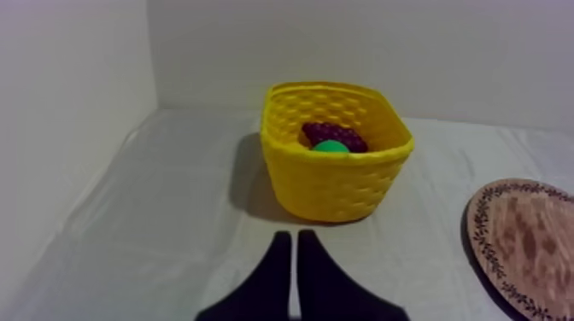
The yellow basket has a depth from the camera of 370 mm.
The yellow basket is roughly 170 mm across.
